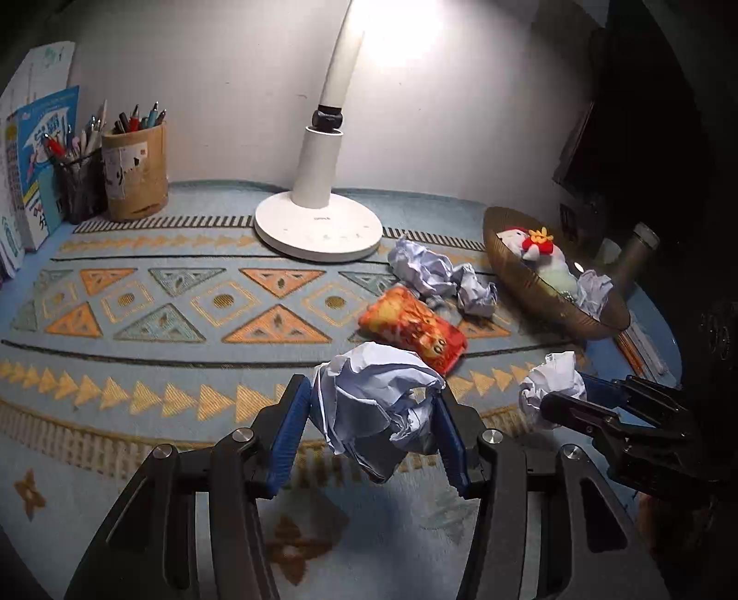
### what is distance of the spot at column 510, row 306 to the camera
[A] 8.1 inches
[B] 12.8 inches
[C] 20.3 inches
[B]

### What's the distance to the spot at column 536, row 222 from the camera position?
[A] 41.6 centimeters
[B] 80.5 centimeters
[A]

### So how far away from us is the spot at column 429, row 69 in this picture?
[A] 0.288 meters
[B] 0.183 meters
[A]

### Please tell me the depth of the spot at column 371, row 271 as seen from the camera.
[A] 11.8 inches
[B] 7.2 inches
[A]

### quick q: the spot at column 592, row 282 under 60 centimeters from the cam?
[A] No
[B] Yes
[B]

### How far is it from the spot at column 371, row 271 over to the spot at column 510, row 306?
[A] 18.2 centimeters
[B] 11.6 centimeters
[A]

